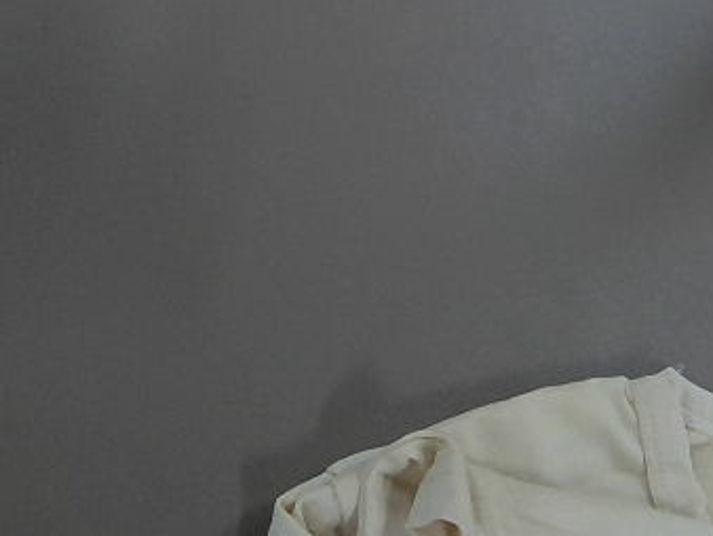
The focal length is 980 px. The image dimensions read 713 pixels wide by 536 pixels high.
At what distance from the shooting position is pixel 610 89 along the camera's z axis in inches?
15.47

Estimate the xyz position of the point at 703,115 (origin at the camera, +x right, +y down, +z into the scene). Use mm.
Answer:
(147, -64, 402)

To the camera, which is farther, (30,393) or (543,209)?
(543,209)

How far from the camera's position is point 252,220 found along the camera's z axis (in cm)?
33.5

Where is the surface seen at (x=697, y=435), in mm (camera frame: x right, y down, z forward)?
(124, 61, 356)

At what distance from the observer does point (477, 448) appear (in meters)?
0.326

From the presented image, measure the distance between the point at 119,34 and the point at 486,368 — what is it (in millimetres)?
172

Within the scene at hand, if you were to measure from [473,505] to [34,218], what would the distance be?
0.541 ft

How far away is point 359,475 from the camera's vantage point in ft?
1.021

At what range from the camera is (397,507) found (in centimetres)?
31.0

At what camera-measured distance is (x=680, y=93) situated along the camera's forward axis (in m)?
0.402

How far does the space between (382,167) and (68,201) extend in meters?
0.107

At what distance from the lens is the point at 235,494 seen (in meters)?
0.309

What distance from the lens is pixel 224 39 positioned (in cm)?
35.2

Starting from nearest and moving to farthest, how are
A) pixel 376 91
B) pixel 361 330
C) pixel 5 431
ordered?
1. pixel 5 431
2. pixel 361 330
3. pixel 376 91

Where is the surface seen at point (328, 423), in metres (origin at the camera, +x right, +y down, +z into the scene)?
(-0.009, 0.050, 0.323)

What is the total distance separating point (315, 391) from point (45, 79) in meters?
0.136

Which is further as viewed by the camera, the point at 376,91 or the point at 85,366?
the point at 376,91

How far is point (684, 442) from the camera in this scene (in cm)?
34.5

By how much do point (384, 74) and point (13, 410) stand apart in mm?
171

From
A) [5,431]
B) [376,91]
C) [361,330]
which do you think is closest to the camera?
[5,431]

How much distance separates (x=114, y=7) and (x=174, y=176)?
0.066m

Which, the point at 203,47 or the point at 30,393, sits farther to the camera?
the point at 203,47
